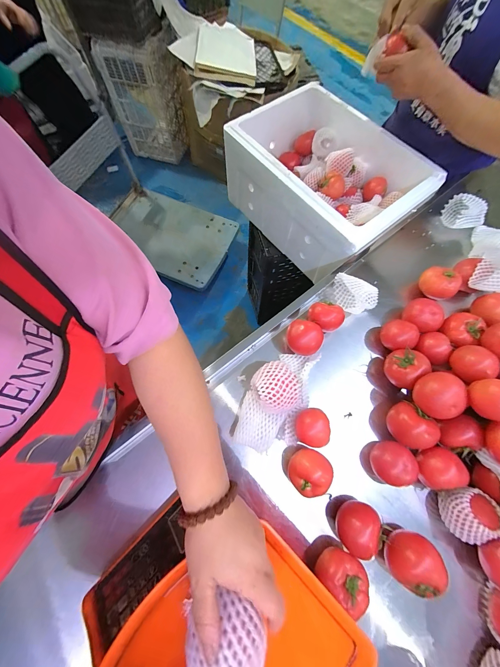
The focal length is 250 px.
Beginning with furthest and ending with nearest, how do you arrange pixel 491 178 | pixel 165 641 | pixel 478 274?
1. pixel 491 178
2. pixel 478 274
3. pixel 165 641

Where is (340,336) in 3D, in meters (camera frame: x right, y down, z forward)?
(0.210, 0.006, 0.587)

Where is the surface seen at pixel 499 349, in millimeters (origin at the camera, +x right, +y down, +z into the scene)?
(440, 28, 444)

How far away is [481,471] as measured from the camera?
0.43m

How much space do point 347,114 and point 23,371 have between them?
99.7 centimetres

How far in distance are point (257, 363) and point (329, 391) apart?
200 millimetres

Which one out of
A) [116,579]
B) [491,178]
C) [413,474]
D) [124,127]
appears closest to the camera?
[116,579]

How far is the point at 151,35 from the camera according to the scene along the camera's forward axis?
1524mm

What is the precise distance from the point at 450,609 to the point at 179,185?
7.805 ft

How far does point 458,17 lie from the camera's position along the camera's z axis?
21.01 inches

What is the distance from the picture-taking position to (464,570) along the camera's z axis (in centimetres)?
45.6

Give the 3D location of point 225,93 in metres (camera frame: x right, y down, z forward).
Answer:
(-0.125, -1.234, 1.299)

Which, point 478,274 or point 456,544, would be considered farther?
point 478,274

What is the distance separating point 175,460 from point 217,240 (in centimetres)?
141.6

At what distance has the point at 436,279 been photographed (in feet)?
1.79

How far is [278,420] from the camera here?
18.04 inches

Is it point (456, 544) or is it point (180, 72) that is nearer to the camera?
point (456, 544)

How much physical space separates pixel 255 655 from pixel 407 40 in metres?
1.01

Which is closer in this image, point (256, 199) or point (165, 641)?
point (165, 641)

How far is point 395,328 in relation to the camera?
51.5 centimetres

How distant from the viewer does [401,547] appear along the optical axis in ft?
1.24

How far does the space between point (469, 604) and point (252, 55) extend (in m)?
2.49

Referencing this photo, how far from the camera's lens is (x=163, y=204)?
1636 mm
